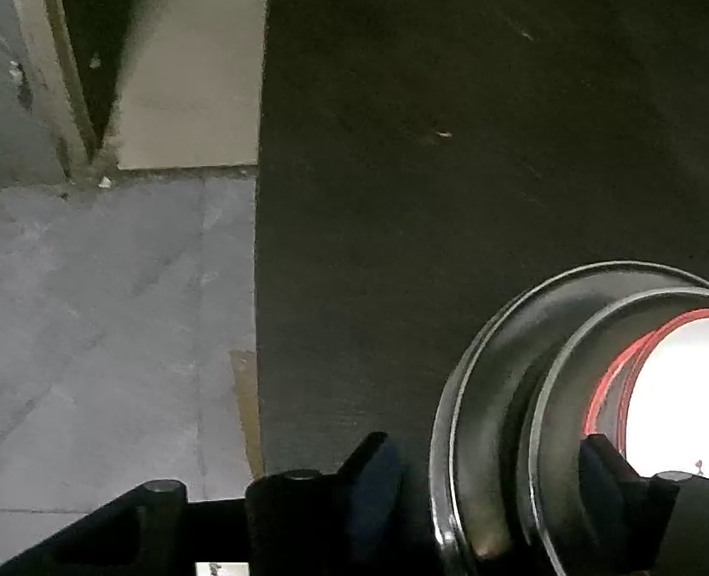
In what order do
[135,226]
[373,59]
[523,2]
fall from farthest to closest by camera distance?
[135,226], [523,2], [373,59]

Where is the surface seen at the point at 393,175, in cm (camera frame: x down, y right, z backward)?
(-4.6, 1.5, -25.7)

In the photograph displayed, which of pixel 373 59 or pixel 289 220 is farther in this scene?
pixel 373 59

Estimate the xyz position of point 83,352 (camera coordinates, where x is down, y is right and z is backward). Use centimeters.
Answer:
(10.0, -44.6, -96.7)

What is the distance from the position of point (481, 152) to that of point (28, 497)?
0.899 metres

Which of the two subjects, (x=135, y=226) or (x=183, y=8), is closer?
(x=135, y=226)

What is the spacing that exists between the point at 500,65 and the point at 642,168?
0.087 metres

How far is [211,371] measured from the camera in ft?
3.219

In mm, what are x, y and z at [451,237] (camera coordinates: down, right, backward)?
(-20, 38, -246)

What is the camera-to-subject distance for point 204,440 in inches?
36.67

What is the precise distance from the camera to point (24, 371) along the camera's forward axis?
93.9cm

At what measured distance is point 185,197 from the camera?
1123mm

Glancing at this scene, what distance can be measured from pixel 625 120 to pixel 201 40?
1.194 meters

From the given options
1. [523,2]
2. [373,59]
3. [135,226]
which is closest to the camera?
[373,59]

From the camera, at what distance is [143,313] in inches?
39.73

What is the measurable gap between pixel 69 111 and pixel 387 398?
974 mm

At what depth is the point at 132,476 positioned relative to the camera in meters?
0.894

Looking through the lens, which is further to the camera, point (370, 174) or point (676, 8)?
point (676, 8)

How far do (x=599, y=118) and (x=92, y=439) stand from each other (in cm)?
87.6

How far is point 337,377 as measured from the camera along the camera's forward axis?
0.215 metres

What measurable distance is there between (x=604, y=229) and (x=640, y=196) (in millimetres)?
31

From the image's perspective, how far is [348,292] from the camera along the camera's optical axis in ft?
0.756

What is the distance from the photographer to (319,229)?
0.242 m
